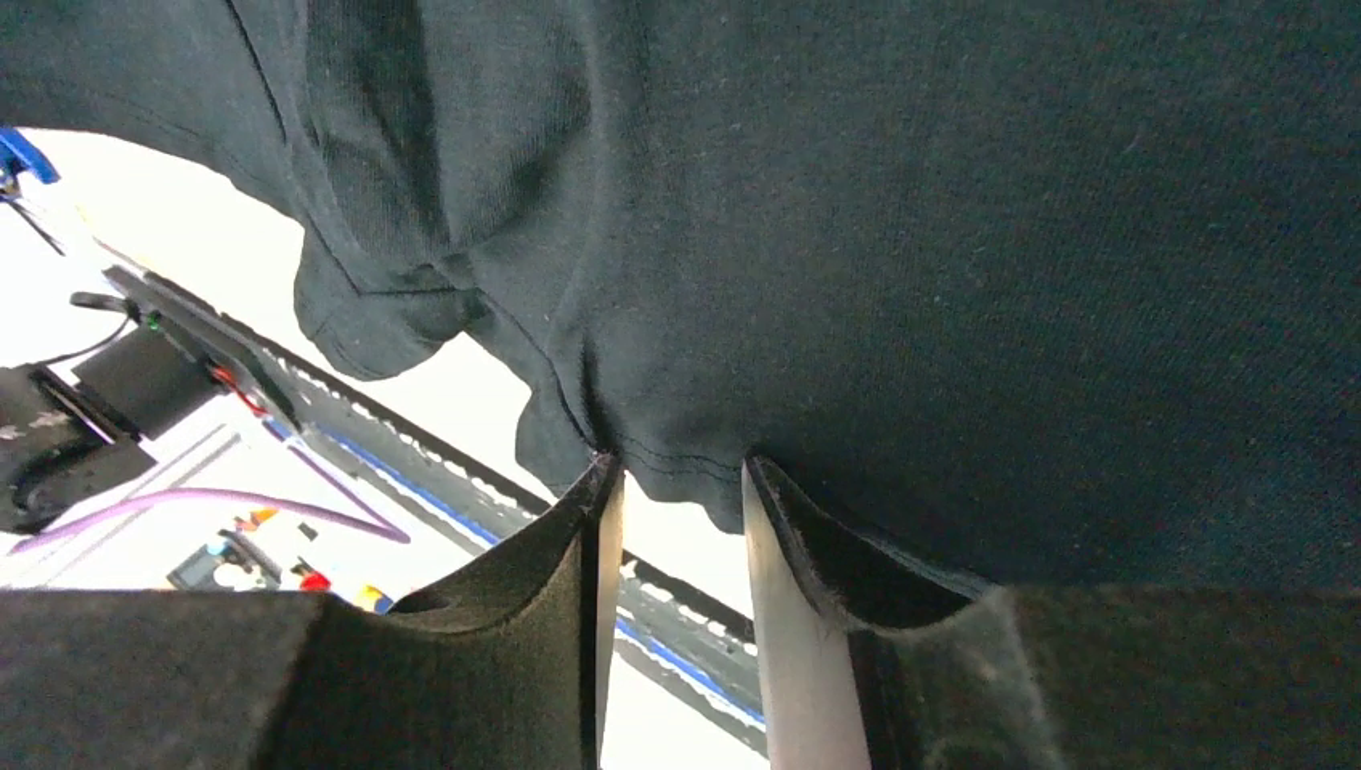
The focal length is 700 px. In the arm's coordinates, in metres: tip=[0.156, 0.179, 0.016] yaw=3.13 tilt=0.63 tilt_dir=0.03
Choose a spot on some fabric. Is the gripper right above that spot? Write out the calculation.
Fabric: at (923, 247)
Spot straight below the gripper: (692, 460)
Offset right in the picture ~ 0.031 m
Offset up in the picture ~ 0.071 m
Picture right, in the arm's axes = (cos(yaw), sin(yaw)) = (cos(3.13), sin(3.13)) = (-1.000, 0.012)
Picture up, in the arm's axes = (-sin(yaw), cos(yaw)) = (-0.012, -1.000)
Move = offset right * picture right + offset up * picture up = 0.031 * (-1.000, 0.012) + 0.071 * (-0.012, -1.000) = (-0.032, -0.071) m
Target = tip + move = (0.156, 0.179) + (-0.032, -0.071) = (0.124, 0.108) m
Distance to move = sqrt((-0.032)**2 + (-0.071)**2) = 0.078 m
Lined up (within 0.02 m)? 0.078 >= 0.02, so no
